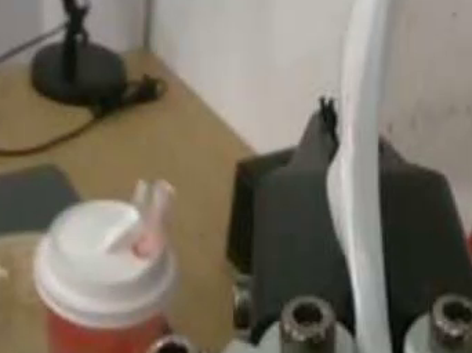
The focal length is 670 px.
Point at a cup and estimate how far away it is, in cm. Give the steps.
Pixel: (106, 268)
Edge pixels: (45, 312), (174, 289)
Size in the image = sqrt((174 - 45)**2 + (312 - 289)**2) = 131 px
True size ~ 8.0 cm
Distance = focal length * true size / size in the image = 670 * 8.0 / 131 = 40.9 cm
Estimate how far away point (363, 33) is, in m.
0.118
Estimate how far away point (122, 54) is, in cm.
116.1
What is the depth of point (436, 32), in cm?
17.7
